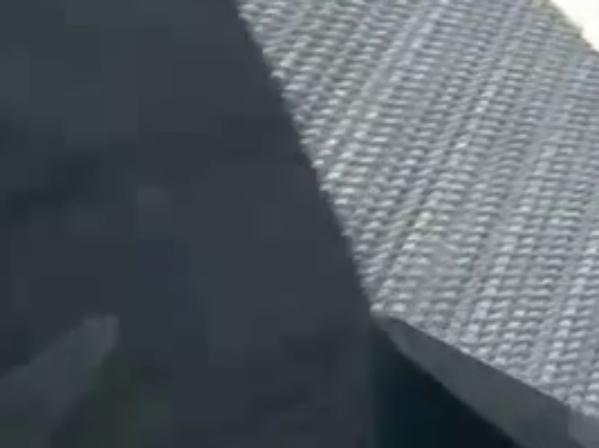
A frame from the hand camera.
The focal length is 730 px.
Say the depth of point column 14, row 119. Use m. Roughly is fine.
Close to 0.19 meters.
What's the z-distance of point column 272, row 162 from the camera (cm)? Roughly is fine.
I'd estimate 23 centimeters.
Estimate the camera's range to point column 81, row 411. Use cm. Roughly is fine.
Close to 8 centimeters.
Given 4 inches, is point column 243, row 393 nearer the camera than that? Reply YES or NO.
NO
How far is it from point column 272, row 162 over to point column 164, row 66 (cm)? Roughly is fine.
5 centimeters
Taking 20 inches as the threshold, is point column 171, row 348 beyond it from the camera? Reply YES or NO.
NO
